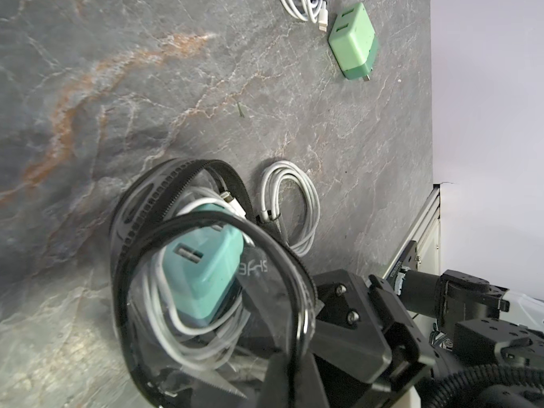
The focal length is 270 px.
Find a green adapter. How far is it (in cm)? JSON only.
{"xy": [354, 44], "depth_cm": 24.2}
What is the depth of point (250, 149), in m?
0.192
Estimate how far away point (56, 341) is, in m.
0.117
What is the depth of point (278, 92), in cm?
20.8
